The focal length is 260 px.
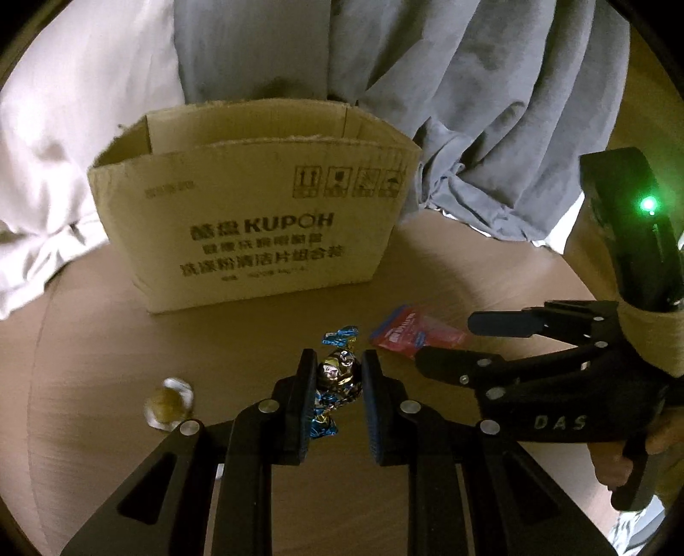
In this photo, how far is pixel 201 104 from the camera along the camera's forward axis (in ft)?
0.617

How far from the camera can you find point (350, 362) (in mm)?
119

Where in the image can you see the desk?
(85, 342)

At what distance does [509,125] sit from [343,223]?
0.326 meters

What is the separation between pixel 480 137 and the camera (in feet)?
1.057

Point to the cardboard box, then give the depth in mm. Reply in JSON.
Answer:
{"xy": [256, 240], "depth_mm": 181}

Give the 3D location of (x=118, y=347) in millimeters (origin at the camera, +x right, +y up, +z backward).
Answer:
(-199, -51, -171)

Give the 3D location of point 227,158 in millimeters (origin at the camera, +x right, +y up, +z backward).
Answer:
(-63, 74, -125)

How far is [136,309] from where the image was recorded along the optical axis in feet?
0.655

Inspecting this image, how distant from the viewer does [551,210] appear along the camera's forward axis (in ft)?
1.229

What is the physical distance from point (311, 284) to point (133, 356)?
0.180 meters

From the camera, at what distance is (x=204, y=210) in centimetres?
14.5

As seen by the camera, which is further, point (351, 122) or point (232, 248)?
point (351, 122)

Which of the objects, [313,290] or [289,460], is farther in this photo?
[313,290]

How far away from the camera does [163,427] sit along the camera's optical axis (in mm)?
138

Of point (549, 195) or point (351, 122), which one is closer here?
point (351, 122)

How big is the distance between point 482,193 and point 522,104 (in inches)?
7.62

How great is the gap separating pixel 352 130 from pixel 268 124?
9.2 centimetres

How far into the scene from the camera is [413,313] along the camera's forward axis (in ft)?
0.777
